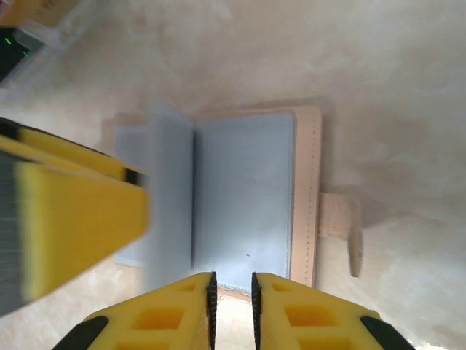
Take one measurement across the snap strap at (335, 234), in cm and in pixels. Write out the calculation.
Real size: about 2.0 cm
Edge pixels: (318, 234), (362, 234)
Apparent size = 362 - 318 = 44 px
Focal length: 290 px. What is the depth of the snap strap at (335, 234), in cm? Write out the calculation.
Depth = focal length * real size / apparent size = 290 * 2.0 / 44 = 13.2 cm
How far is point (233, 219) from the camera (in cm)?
16.2
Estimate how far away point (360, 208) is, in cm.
13.5
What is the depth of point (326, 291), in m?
0.144
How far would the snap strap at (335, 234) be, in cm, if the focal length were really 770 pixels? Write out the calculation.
Depth = focal length * real size / apparent size = 770 * 2.0 / 44 = 35.0 cm
